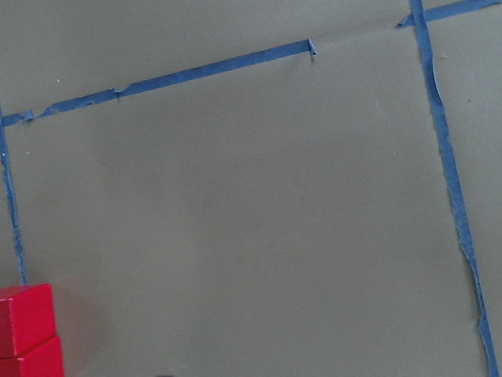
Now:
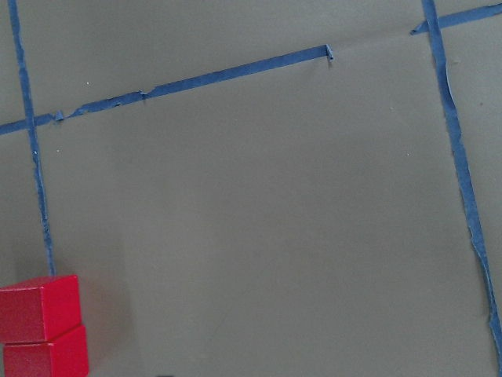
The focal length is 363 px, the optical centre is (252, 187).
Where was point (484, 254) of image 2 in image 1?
[473, 256]
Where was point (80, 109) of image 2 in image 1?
[50, 108]
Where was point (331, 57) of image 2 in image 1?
[314, 52]
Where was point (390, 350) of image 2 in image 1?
[377, 357]
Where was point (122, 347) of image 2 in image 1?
[99, 358]
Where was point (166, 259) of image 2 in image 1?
[144, 266]
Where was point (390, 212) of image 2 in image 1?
[376, 214]
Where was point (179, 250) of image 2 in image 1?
[157, 256]
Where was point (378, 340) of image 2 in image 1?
[365, 346]
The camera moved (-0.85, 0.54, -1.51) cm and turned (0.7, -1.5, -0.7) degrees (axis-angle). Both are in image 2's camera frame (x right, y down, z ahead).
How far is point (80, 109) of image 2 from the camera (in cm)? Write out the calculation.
Match in image 1: (50, 108)
Lens distortion: small
With the camera's turn undone = (50, 108) rotated by (-0.7, 1.5, 0.7) degrees = (64, 111)
Parallax in x = 64 − 80 = -16 px
Pixels from centre = 64 − 252 = -188 px
Depth = (focal length × move right − pixels from centre × move ahead) ÷ parallax = (363 × (-0.85) − (-188) × (-1.51)) ÷ (-16) = (-308.55 − 283.88) ÷ (-16) = -592.43 ÷ (-16) = 37.0 cm
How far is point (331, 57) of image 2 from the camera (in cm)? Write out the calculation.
Match in image 1: (314, 52)
Lens distortion: small
With the camera's turn undone = (314, 52) rotated by (-0.7, 1.5, 0.7) degrees = (325, 57)
Parallax in x = 325 − 331 = -6 px, too small to triangulate
Estimated depth ≈ 32.7 cm
